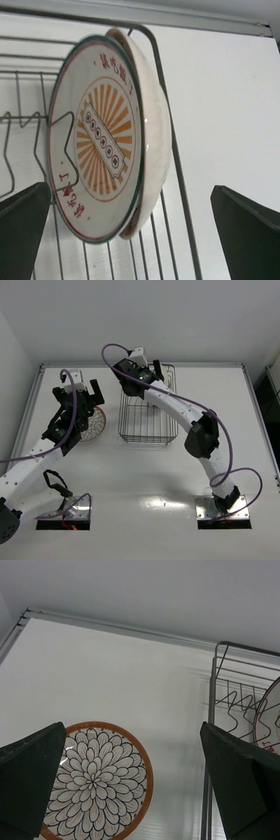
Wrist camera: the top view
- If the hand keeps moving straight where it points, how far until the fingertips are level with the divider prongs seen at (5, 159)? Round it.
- About 13 centimetres.
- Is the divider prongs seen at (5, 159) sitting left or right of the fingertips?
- It's left for the divider prongs seen at (5, 159).
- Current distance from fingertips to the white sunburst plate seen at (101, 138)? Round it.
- 13 centimetres from the fingertips.
